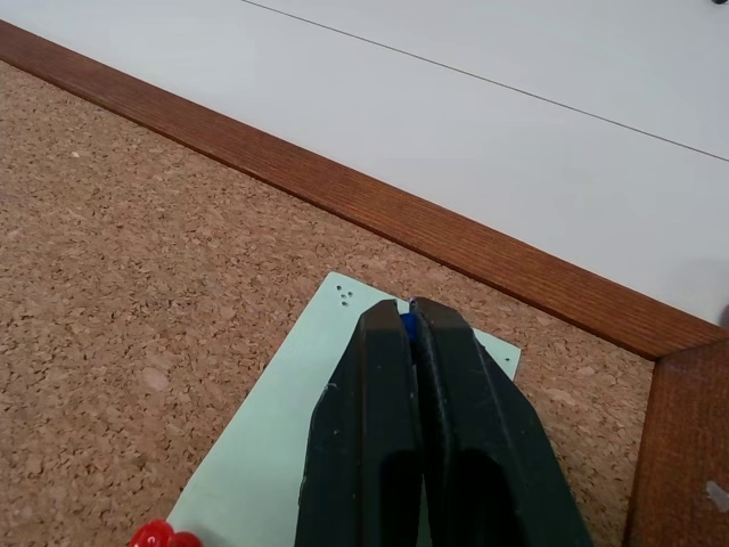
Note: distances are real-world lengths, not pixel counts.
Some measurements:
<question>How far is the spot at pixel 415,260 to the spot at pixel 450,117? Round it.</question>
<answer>9 centimeters</answer>
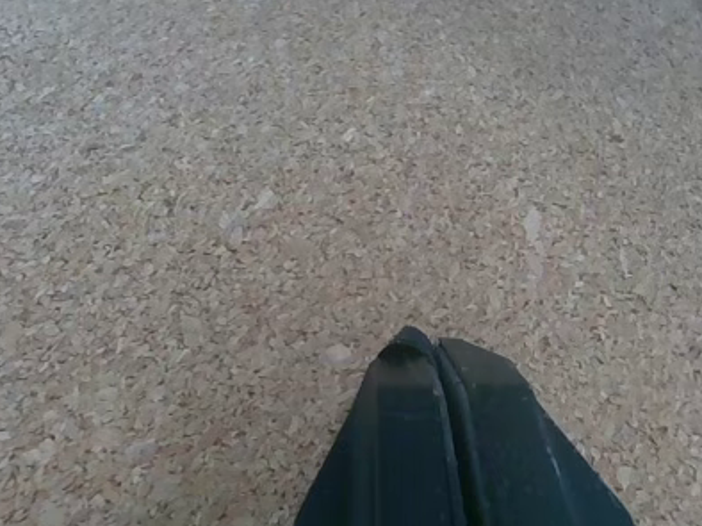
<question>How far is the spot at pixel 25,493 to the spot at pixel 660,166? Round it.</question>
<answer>13 centimeters</answer>
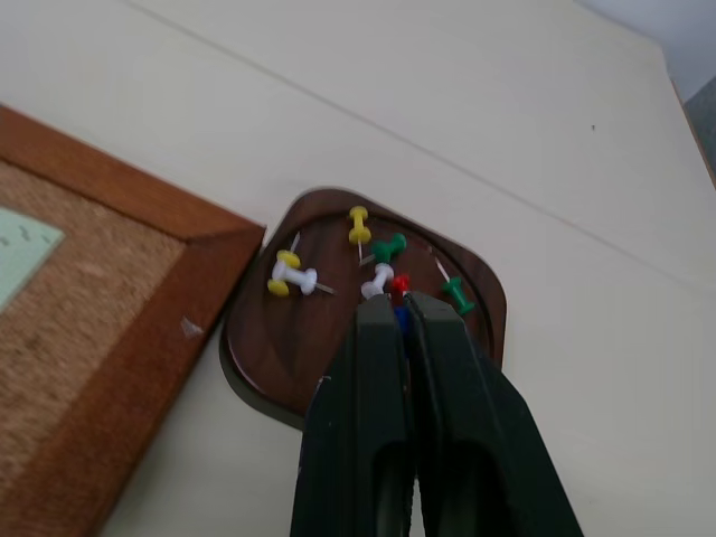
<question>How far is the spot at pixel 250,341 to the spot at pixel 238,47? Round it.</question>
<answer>18 centimeters</answer>
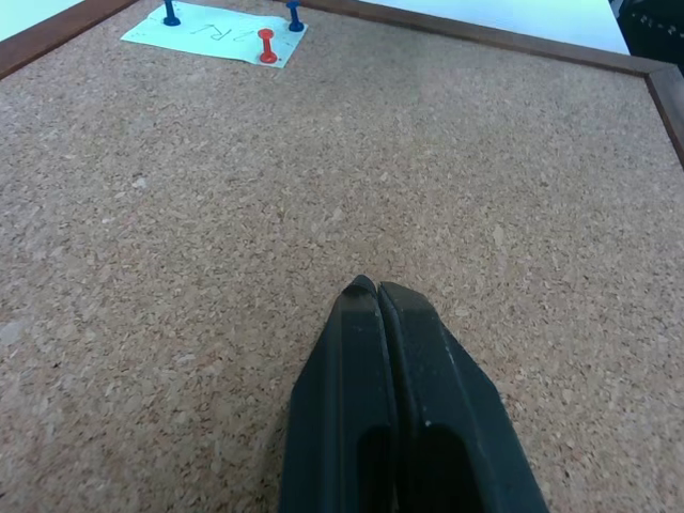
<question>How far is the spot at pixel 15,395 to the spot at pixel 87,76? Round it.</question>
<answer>13 centimeters</answer>
